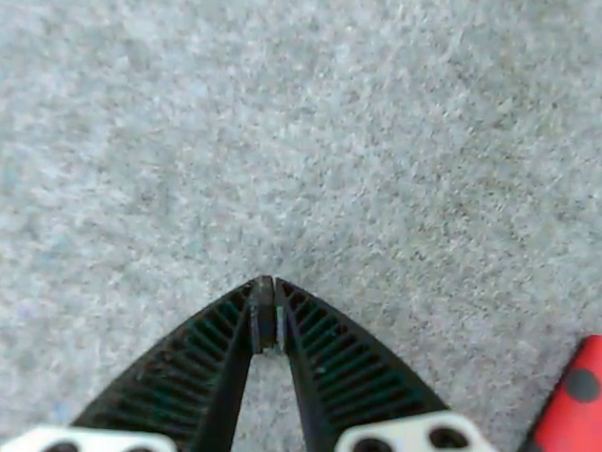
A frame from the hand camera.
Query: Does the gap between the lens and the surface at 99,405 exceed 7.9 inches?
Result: no
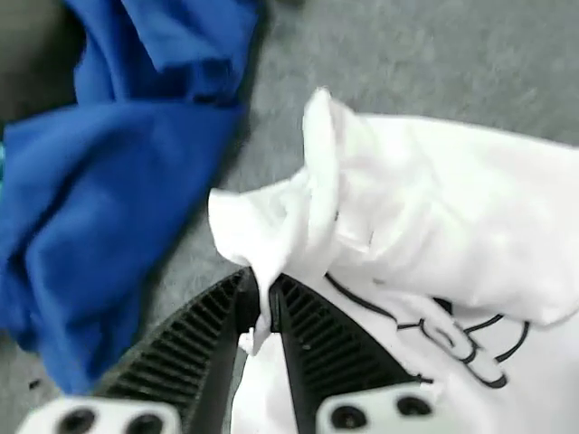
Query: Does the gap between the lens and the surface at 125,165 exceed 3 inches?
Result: yes
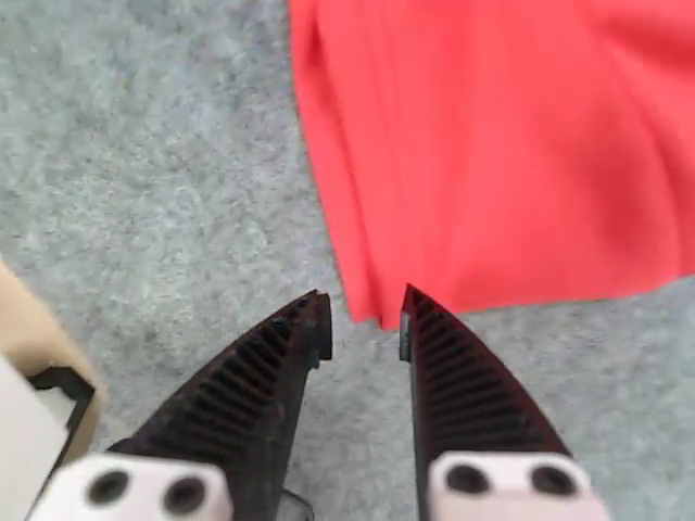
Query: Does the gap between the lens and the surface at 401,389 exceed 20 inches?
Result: no
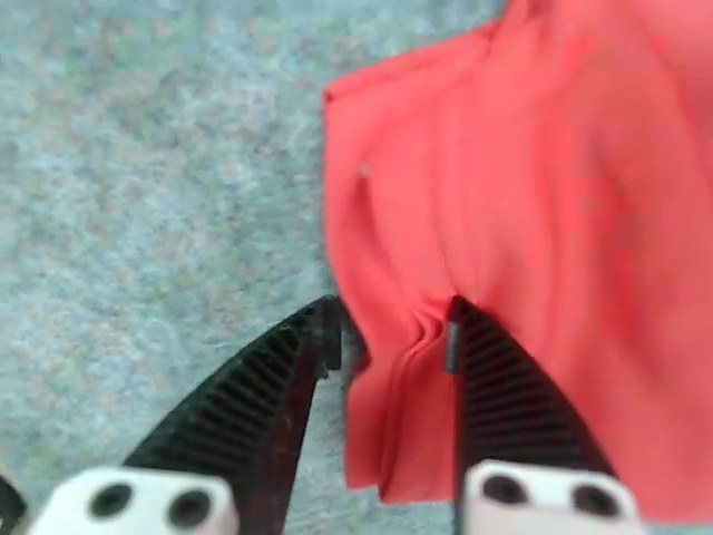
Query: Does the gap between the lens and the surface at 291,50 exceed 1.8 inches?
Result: yes
